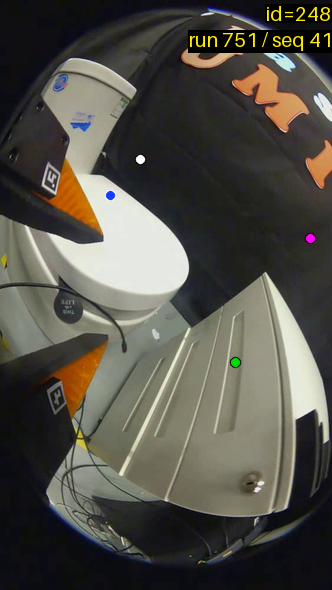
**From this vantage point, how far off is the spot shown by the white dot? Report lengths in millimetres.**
about 897 millimetres

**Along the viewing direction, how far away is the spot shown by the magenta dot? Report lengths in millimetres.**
about 658 millimetres

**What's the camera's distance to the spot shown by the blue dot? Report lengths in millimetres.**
about 382 millimetres

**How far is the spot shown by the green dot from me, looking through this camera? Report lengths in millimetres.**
about 237 millimetres

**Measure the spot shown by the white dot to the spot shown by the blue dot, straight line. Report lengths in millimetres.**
about 751 millimetres

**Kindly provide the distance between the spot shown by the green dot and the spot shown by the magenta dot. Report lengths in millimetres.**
about 902 millimetres

